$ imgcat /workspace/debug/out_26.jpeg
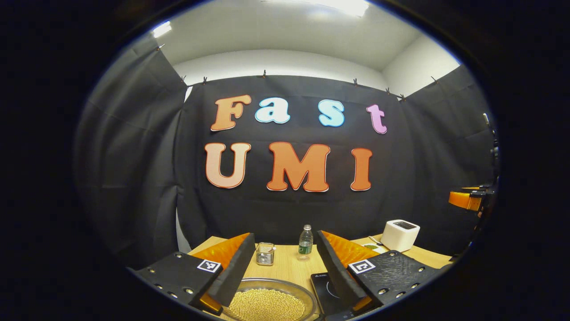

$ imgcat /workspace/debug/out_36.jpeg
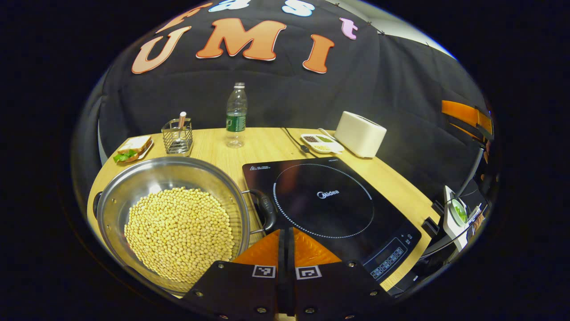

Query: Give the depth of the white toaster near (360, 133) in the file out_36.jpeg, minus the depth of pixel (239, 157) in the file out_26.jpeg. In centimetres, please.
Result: -34.3cm
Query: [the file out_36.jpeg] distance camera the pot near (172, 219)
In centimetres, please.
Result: about 15.8cm
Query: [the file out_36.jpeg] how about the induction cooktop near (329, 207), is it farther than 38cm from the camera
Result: no
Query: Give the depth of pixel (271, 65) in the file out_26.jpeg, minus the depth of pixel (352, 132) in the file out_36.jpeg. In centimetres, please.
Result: 52.8cm
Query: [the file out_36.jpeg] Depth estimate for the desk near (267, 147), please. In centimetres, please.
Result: about 48.4cm
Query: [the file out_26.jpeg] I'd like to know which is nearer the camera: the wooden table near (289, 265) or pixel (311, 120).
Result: the wooden table near (289, 265)
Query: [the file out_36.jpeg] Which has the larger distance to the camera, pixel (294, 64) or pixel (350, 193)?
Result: pixel (294, 64)
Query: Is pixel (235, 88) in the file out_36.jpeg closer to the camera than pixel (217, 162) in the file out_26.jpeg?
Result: yes
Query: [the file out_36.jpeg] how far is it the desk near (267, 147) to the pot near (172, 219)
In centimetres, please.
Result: about 38.4cm
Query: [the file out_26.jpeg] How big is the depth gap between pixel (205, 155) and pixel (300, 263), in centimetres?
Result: about 35.5cm
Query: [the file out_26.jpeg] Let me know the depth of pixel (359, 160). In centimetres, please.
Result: about 83.2cm
